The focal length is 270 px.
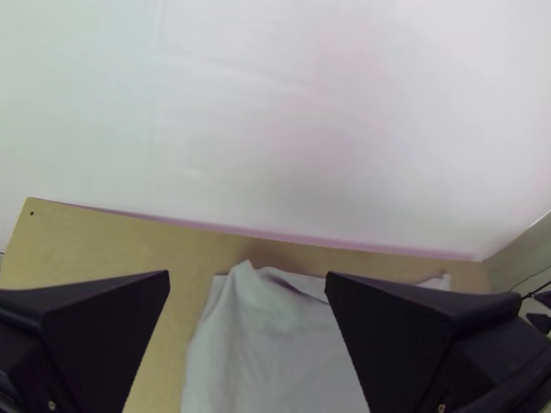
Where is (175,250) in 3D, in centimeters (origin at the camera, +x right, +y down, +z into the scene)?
(-13.9, 6.2, 35.0)

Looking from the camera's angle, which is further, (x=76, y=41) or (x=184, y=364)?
(x=184, y=364)

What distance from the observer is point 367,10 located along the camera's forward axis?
0.16 m

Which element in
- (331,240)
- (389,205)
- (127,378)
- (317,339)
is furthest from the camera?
(331,240)

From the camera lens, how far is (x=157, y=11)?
0.14 meters

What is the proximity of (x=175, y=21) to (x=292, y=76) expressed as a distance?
0.11 m

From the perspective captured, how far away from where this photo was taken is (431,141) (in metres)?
0.29

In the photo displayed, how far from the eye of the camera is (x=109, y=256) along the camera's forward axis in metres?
0.30

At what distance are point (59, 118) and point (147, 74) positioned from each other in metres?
0.12

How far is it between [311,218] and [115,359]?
1.203 feet

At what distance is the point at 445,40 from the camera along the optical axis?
0.18 metres

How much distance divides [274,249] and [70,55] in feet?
1.24

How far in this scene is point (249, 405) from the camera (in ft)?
0.88

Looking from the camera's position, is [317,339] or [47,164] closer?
[47,164]

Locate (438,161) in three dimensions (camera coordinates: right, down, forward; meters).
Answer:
(0.235, -0.064, 0.324)

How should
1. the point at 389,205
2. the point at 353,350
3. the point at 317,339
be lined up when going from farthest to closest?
the point at 389,205 > the point at 317,339 > the point at 353,350

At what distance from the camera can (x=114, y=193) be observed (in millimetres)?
309

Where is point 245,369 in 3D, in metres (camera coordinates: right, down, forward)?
(-0.034, 0.212, 0.294)

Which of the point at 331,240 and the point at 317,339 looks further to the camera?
the point at 331,240

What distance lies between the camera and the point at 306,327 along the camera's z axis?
14.26 inches

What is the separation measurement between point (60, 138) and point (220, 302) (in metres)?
0.29

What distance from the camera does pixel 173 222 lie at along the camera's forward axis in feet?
1.23

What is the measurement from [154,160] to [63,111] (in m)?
0.12
